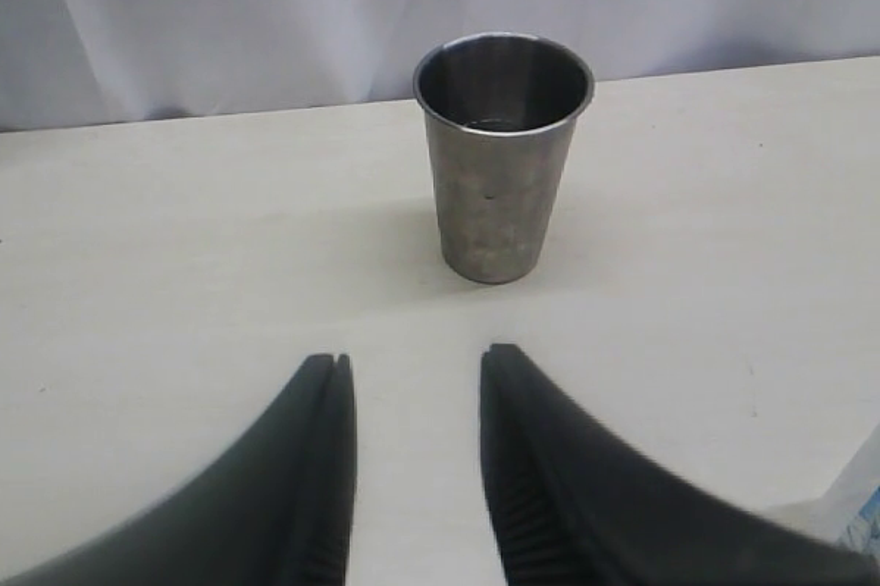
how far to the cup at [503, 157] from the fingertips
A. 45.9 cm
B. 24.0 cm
B. 24.0 cm

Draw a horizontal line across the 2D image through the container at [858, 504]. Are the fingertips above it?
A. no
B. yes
B. yes

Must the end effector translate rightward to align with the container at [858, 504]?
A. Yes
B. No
A. Yes

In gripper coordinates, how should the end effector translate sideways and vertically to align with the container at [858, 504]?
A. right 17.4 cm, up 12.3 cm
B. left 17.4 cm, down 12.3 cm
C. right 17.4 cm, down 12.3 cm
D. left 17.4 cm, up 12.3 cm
C. right 17.4 cm, down 12.3 cm

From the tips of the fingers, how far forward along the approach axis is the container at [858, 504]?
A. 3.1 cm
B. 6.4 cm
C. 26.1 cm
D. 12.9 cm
D. 12.9 cm

